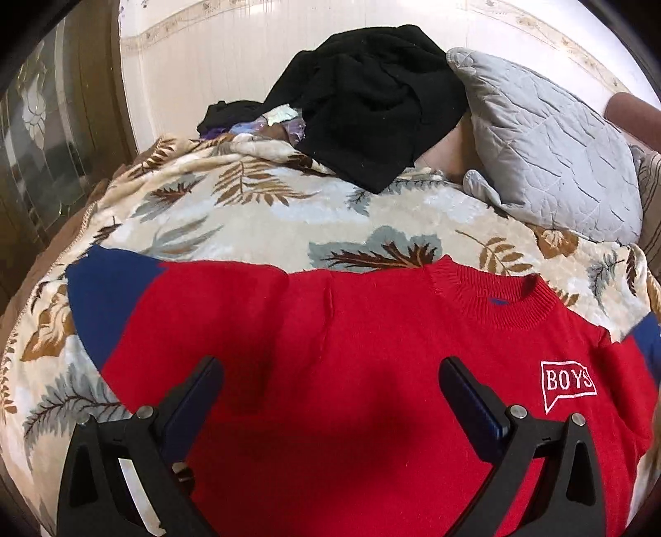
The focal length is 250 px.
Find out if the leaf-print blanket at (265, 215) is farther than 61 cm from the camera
no
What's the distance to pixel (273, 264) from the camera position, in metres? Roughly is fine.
The camera is 0.24 m from pixel (273, 264).
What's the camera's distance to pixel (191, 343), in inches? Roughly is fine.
It's roughly 6 in from the lens.
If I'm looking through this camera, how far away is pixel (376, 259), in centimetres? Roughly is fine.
It's about 25 cm away.
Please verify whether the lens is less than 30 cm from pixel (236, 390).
yes
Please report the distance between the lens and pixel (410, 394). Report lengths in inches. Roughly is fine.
The depth is 6 in.
